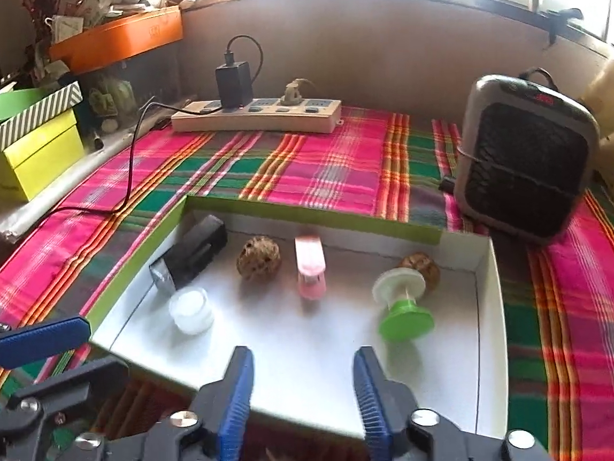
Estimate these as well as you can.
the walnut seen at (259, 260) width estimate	29 mm
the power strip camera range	409 mm
